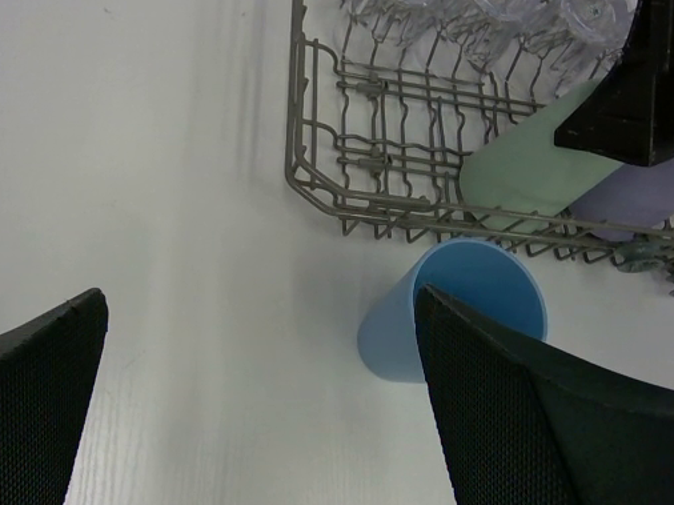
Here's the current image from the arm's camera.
the blue cup sideways correction = right: 13.7 cm
gripper tip distance to the dish rack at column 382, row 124 = 37.3 cm
the blue cup forward distance from tips along the gripper's axis = 11.6 cm
